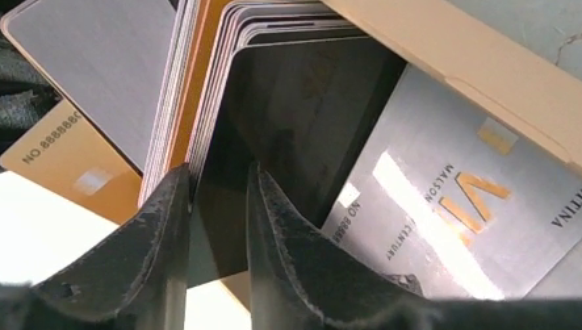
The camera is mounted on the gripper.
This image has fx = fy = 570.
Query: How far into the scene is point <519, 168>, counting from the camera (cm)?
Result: 13.8 cm.
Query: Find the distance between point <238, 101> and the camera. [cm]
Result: 13.5 cm.
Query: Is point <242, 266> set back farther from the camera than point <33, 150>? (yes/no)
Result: Yes.
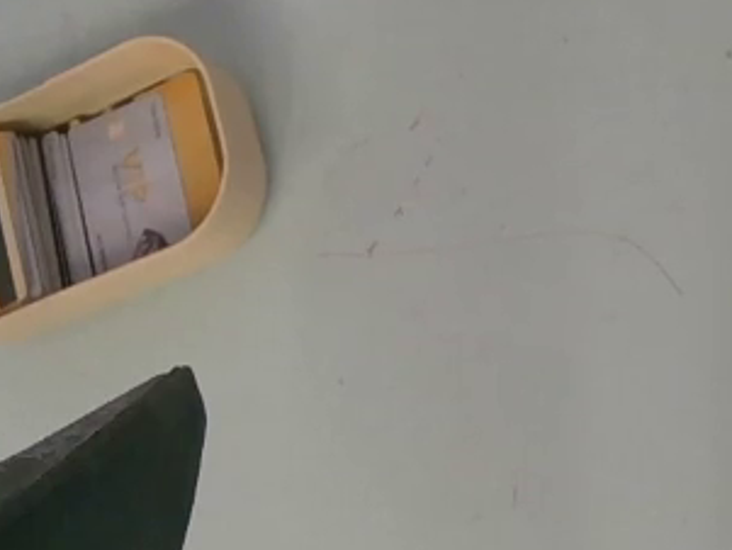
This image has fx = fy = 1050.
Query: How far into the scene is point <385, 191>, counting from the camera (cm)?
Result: 47.8 cm.
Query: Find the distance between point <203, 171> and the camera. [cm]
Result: 50.2 cm.
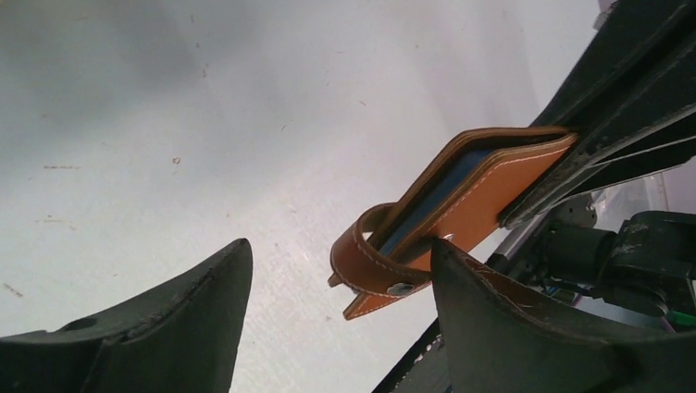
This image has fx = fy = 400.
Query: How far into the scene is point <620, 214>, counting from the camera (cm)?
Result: 56.2 cm.
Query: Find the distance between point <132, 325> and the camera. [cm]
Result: 7.0 cm.
